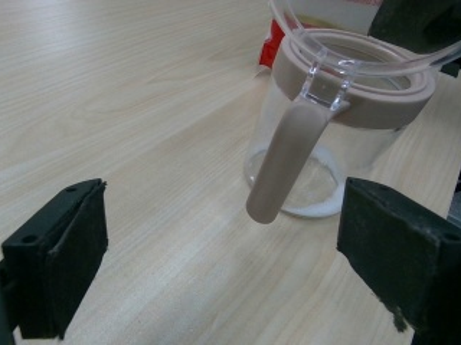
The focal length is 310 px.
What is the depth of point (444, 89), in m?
0.361
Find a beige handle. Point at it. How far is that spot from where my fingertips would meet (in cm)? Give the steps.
Where the fingertips would meet: pixel (225, 193), depth ≈ 11.4 cm
Beige handle: pixel (306, 118), depth ≈ 13.2 cm
Forward = object depth − fingertip depth = 13.2 − 11.4 = 1.8 cm
Right of the fingertips ≈ 3.6 cm
Down from the fingertips ≈ -3.0 cm
Total distance = √(forward² + right² + down²) = √(1.8² + 3.6² + (-3.0)²) = 5.0 cm
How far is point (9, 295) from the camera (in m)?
0.062
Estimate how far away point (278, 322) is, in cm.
15.6
